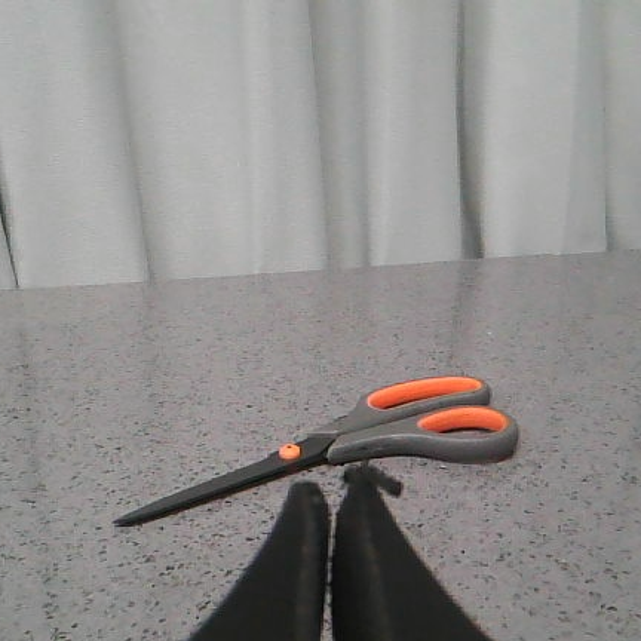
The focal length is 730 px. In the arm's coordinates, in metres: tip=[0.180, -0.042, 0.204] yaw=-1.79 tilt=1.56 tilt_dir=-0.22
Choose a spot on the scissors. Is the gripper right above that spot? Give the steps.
Scissors: at (362, 442)
Where the gripper would land: below the image
Gap right in the image ≈ 0.017 m
Gap up in the image ≈ 0.200 m
Image right, in the arm's axes = (cos(yaw), sin(yaw)) = (cos(-1.79), sin(-1.79)) = (-0.217, -0.976)
Image up, in the arm's axes = (-sin(yaw), cos(yaw)) = (0.976, -0.217)
Move = gap right * image right + gap up * image up = 0.017 * (-0.217, -0.976) + 0.200 * (0.976, -0.217) = (0.192, -0.060) m
New position = tip + move = (0.180, -0.042) + (0.192, -0.060) = (0.372, -0.102) m
Length of the move = sqrt(0.192^2 + (-0.060)^2) = 0.201 m
Lined up (within 0.02 m)? 0.201 >= 0.02, so no
